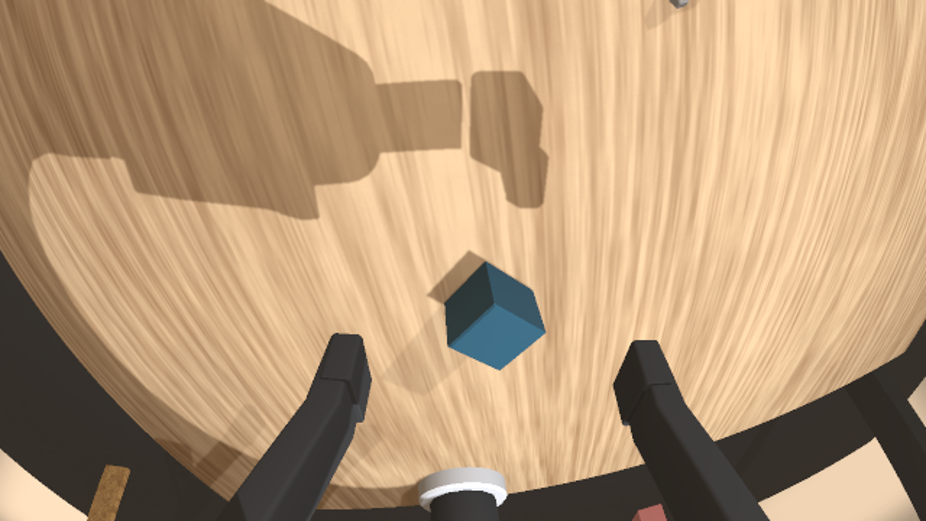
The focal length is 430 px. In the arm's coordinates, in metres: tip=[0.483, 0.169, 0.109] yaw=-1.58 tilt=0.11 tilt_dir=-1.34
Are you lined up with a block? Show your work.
Block: pixel (492, 317)
Spot straight below the gripper: (471, 224)
Error right in the picture ~ 0.008 m
Error up in the picture ~ -0.031 m
Picture right, in the arm's axes = (cos(yaw), sin(yaw)) = (cos(-1.58), sin(-1.58)) = (-0.009, -1.000)
Picture up, in the arm's axes = (-sin(yaw), cos(yaw)) = (1.000, -0.009)
Move = error right * picture right + error up * picture up = 0.008 * (-0.009, -1.000) + (-0.031) * (1.000, -0.009) = (-0.031, -0.008) m
Target = tip + move = (0.483, 0.169) + (-0.031, -0.008) = (0.452, 0.161) m
Distance to move = sqrt((-0.031)**2 + (-0.008)**2) = 0.032 m
Lined up (within 0.02 m)? 0.032 >= 0.02, so no
